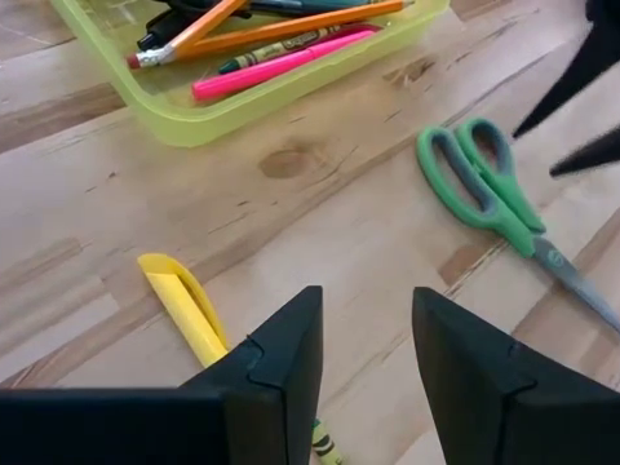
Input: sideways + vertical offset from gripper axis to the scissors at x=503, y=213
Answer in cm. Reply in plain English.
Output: The alignment correction needed for the scissors at x=503, y=213 in the end effector's frame is 9.6 cm to the right and 2.1 cm down.
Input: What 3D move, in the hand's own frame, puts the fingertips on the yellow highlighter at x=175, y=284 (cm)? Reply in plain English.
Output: In the end effector's own frame, reaching the yellow highlighter at x=175, y=284 takes a move of 8.1 cm to the left, 2.7 cm down and 6.8 cm forward.
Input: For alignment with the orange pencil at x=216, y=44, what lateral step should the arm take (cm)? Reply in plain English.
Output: Roughly 7.6 cm to the left for the orange pencil at x=216, y=44.
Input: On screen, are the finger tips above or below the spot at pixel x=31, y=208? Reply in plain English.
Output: In the frame, the finger tips are below the spot at pixel x=31, y=208.
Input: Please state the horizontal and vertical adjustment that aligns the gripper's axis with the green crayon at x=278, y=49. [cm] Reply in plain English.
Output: Shift 4.4 cm to the left and 7.5 cm up.
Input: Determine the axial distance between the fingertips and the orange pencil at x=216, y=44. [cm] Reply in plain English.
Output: Approximately 15.3 cm.
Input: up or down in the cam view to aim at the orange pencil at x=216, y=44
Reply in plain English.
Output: That's a move up.
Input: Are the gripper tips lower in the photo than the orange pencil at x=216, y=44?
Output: Yes.
